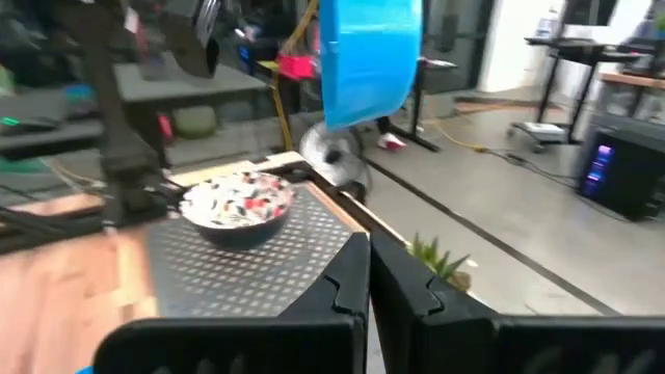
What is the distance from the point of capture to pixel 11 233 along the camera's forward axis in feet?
1.96

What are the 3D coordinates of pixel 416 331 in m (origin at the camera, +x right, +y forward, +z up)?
(0.014, 0.060, -0.025)

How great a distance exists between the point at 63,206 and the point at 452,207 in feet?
7.62

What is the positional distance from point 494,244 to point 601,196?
1.23 meters

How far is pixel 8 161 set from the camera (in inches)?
34.82

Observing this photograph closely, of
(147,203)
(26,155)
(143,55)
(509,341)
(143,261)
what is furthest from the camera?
(143,55)

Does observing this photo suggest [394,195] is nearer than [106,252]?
No

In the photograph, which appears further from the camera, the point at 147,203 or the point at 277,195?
the point at 147,203

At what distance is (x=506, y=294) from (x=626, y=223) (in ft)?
4.49

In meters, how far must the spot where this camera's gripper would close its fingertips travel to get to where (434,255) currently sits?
0.31

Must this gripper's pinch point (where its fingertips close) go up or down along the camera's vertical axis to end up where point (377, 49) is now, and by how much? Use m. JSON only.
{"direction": "up", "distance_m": 0.089}

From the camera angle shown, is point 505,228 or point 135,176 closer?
point 135,176

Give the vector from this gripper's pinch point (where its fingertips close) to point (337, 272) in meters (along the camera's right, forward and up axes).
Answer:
(-0.010, -0.033, 0.000)

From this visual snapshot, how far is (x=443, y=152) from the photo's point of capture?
3476 millimetres

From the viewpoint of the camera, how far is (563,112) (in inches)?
162.49

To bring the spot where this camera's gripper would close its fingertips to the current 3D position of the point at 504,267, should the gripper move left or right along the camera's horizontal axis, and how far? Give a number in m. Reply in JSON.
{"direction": "right", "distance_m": 0.939}

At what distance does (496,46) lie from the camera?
189.36 inches

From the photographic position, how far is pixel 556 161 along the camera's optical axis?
3.30m

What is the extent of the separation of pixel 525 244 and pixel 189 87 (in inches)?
81.28

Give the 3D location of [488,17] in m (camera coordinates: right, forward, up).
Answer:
(2.106, 4.636, 2.377)

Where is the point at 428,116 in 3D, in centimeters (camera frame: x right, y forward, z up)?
(124.7, 457.6, 97.9)

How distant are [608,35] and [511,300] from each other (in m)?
2.86

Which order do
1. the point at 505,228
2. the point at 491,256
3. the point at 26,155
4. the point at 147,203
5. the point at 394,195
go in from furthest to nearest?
the point at 394,195, the point at 505,228, the point at 491,256, the point at 26,155, the point at 147,203

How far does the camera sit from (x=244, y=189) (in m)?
0.42

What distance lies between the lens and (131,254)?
578mm

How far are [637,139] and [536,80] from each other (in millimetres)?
3090

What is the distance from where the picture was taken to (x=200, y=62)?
0.21 m
